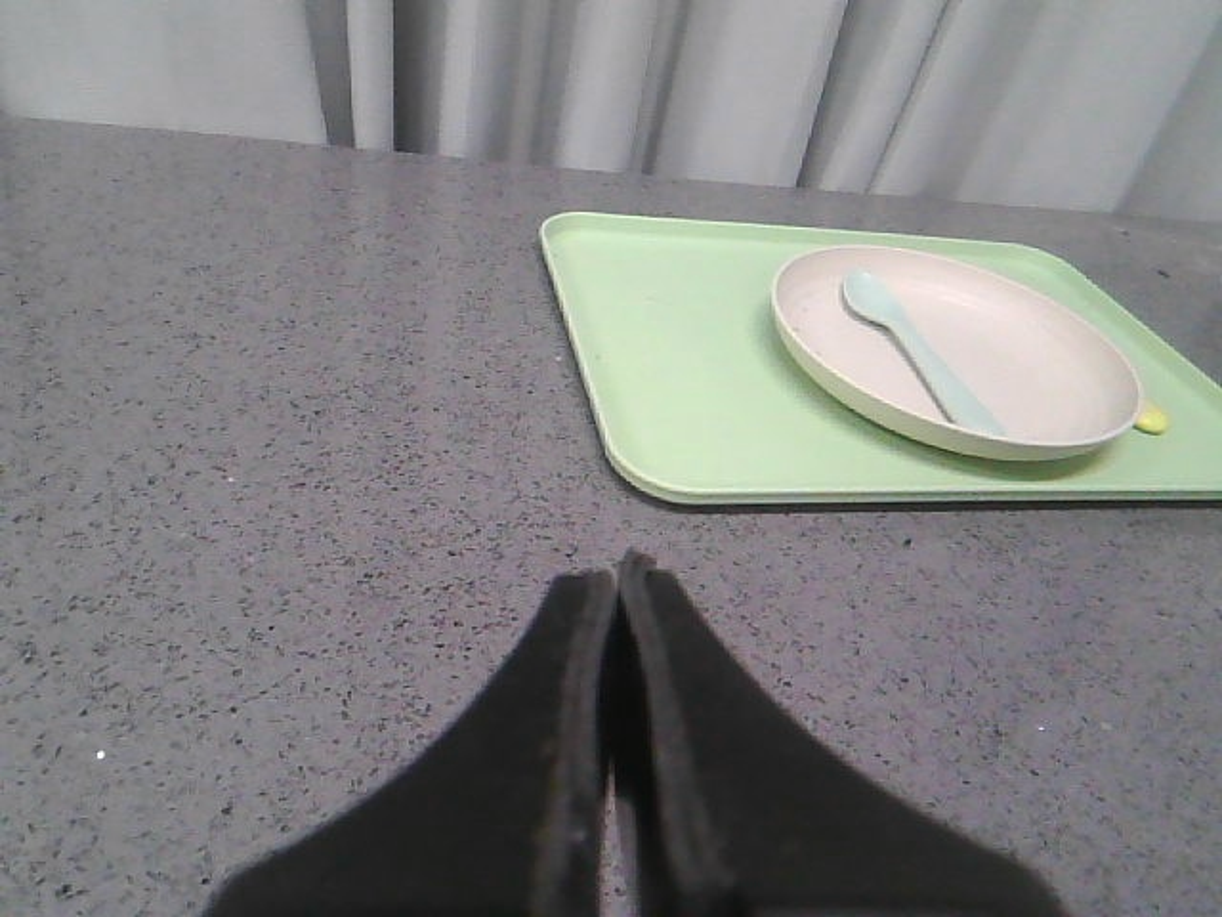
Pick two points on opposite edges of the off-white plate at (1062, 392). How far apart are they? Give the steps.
True size ≈ 19.0 cm
Edge pixels: (771, 292), (1133, 419)
Size in the image = √((1133 − 771)² + (419 − 292)²) = 384 px
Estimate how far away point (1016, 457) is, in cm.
43.6
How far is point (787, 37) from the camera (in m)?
0.662
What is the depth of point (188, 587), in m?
0.318
